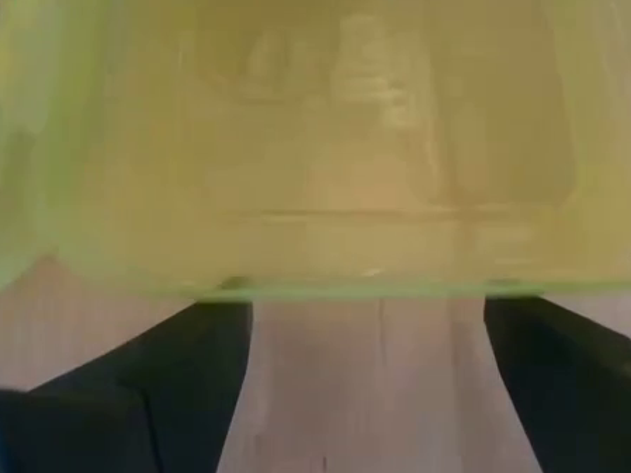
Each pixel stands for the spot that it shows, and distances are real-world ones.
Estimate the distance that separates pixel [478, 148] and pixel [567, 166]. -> From pixel [478, 148] to pixel [567, 166] it is 1.1 inches.
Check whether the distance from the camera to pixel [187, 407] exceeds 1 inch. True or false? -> True
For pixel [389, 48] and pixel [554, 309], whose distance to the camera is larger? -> Of pixel [389, 48] and pixel [554, 309], the one sitting further away is pixel [389, 48].
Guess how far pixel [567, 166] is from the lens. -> The distance from the camera to pixel [567, 166] is 5.2 inches.
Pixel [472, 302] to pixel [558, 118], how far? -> The distance of pixel [472, 302] from pixel [558, 118] is about 2.6 inches.
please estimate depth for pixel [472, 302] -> The picture puts pixel [472, 302] at a depth of 4.7 inches.
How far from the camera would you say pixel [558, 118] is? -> In camera coordinates, pixel [558, 118] has a depth of 5.4 inches.
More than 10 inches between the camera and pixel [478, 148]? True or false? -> False
